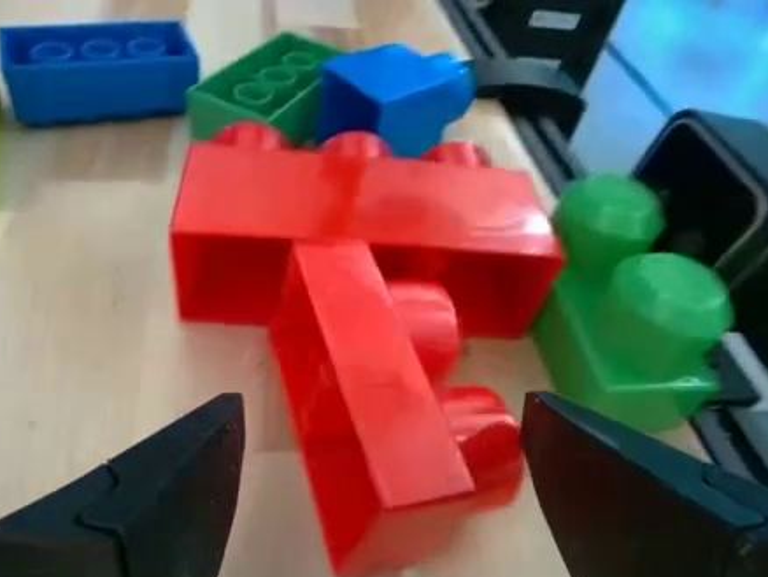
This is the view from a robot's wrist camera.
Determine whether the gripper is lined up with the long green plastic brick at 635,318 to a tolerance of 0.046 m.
nope
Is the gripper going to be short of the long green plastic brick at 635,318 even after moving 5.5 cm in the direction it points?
nope
